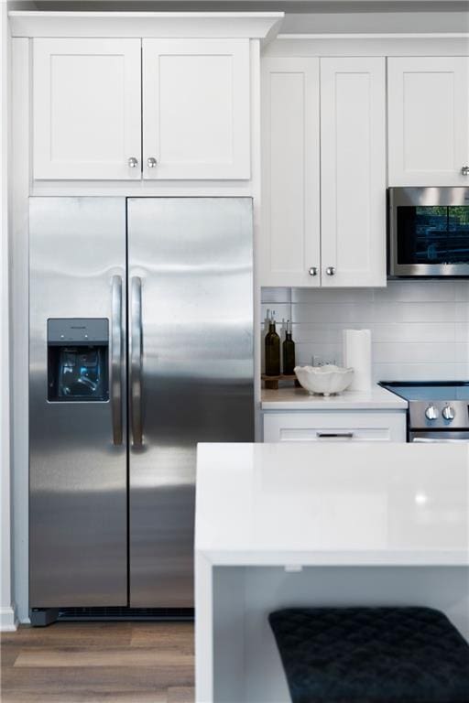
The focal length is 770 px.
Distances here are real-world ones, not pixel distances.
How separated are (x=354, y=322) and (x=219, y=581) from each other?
2458mm

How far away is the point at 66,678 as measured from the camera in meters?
2.59

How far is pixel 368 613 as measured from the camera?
4.64 ft

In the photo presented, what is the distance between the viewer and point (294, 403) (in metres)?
3.07

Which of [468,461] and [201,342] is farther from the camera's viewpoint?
[201,342]

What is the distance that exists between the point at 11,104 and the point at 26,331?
89cm

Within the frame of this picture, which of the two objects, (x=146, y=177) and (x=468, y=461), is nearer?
(x=468, y=461)

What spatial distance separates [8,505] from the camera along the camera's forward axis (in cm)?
299

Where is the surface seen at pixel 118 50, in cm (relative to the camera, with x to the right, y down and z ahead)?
(-46, -119, 303)

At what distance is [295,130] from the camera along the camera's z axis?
3.39 metres

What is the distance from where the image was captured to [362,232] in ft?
11.2

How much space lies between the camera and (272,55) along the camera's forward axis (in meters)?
3.35

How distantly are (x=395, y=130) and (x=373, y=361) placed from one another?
1.09 m

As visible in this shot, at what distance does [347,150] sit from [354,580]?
7.65 feet

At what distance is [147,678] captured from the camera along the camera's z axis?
2.58 m

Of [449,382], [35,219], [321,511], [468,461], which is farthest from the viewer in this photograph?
[449,382]

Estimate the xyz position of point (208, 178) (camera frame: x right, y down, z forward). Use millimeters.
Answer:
(-104, -692, 3057)

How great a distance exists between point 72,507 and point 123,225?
111cm

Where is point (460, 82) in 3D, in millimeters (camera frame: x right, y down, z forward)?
(998, -1188, 3387)

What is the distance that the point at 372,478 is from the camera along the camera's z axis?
1.66 meters

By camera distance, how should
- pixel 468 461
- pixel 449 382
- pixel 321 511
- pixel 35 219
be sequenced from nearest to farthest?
pixel 321 511 < pixel 468 461 < pixel 35 219 < pixel 449 382

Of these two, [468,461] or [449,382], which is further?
[449,382]

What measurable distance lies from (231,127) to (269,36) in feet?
1.43
